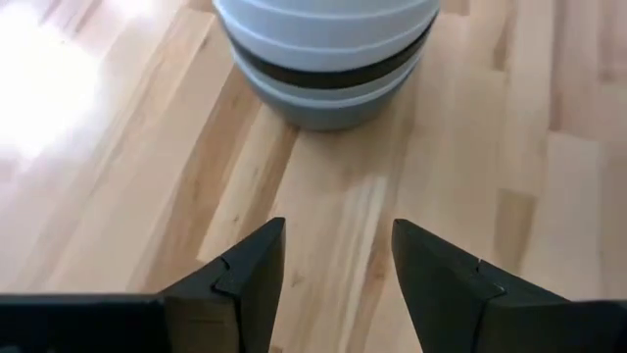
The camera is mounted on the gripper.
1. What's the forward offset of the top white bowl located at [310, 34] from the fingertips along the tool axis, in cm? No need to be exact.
9 cm in the pointing direction.
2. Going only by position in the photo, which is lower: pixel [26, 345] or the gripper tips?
Pixel [26, 345] is lower in the photo.
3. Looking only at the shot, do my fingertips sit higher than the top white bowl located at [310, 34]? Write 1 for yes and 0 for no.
0.
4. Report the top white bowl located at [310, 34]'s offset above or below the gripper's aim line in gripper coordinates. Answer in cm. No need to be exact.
It's 7 cm up in the gripper's frame.
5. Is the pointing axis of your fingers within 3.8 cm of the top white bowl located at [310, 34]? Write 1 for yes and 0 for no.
0
